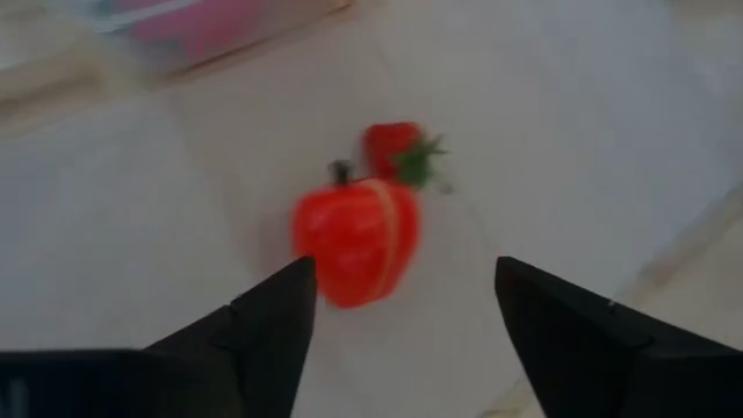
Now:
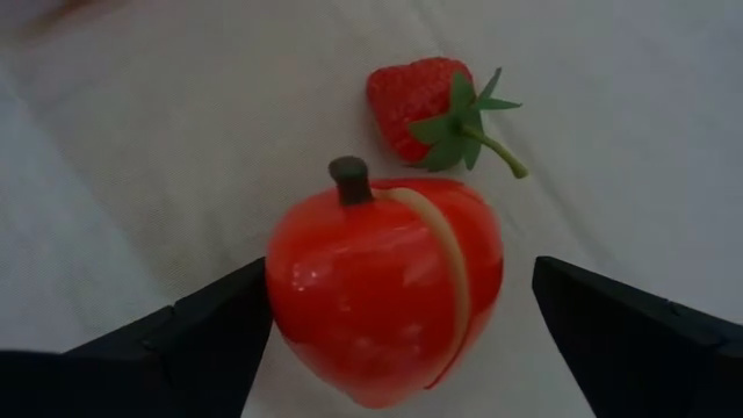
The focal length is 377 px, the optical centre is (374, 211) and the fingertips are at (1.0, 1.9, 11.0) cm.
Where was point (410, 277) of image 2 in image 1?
[368, 225]
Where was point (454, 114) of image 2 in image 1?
[413, 154]
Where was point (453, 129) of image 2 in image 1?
[411, 162]
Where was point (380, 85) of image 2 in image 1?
[373, 133]
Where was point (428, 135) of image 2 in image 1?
[397, 164]
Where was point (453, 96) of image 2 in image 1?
[413, 144]
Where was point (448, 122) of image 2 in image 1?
[409, 158]
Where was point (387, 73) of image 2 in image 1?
[378, 127]
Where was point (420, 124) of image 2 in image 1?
[393, 157]
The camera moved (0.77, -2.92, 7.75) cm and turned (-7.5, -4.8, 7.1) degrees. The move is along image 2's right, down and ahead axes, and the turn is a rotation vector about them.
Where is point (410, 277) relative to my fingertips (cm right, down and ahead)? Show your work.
Match in image 1: (368, 225)
Lens distortion: small
Corrected for the turn = (368, 225) rotated by (7.5, 4.8, -7.1) degrees = (398, 174)
Disparity in y = 174 − 277 = -103 px
Pixels from centre = 174 − 211 = -37 px
Depth = (focal length × move down − pixels from centre × move ahead) / disparity = (377 × (-2.92) − (-37) × 7.75) / (-103) = (-1100.84 − (-286.75)) / (-103) = -814.09 / (-103) = 7.9 cm
Right of the camera = (x − centre x) × depth / focal length = (410 − 374) × 7.9 / 377 = 0.8 cm
Down from the camera = (y − centre y) × depth / focal length = (277 − 211) × 7.9 / 377 = 1.4 cm
Offset = (right, down, depth) − fingertips = (0.8, 1.4, 7.9) − (1.0, 1.9, 11.0) = (-0.2, -0.5, -3.1) cm
Would closing now pinch that exact spot? maybe
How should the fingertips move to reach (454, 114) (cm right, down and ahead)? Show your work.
Match in image 1: (413, 154)
Lens distortion: small
Corrected for the turn = (413, 154) rotated by (7.5, 4.8, -7.1) degrees = (436, 95)
Disparity in y = 95 − 114 = -19 px
Pixels from centre = 95 − 211 = -116 px
Depth = (focal length × move down − pixels from centre × move ahead) / disparity = (377 × (-2.92) − (-116) × 7.75) / (-19) = (-1100.84 − (-899)) / (-19) = -201.84 / (-19) = 10.6 cm
Right of the camera = (x − centre x) × depth / focal length = (454 − 374) × 10.6 / 377 = 2.2 cm
Down from the camera = (y − centre y) × depth / focal length = (114 − 211) × 10.6 / 377 = -2.7 cm
Offset = (right, down, depth) − fingertips = (2.2, -2.7, 10.6) − (1.0, 1.9, 11.0) = (1.2, -4.6, -0.4) cm
Would closing now pinch that exact spot? no
